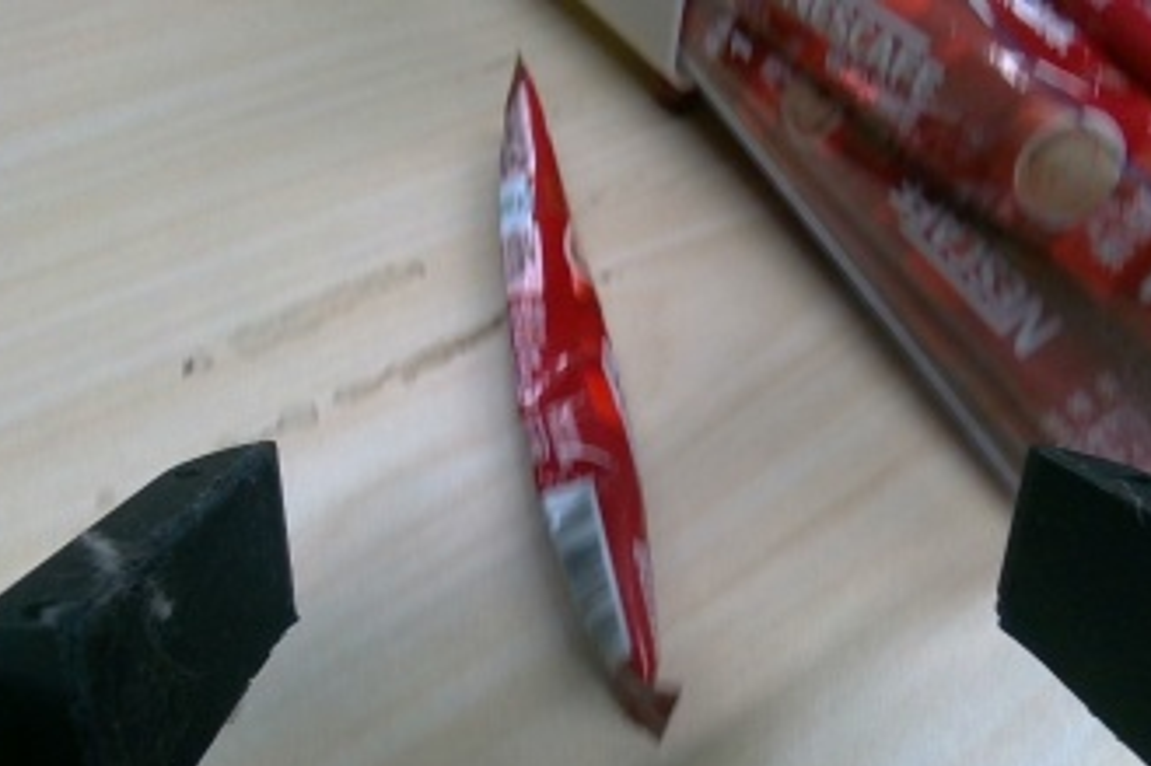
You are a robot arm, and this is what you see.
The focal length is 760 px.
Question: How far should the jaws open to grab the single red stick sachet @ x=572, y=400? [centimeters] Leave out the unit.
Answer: 1.9

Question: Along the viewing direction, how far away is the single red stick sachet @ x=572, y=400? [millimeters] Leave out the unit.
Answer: 142

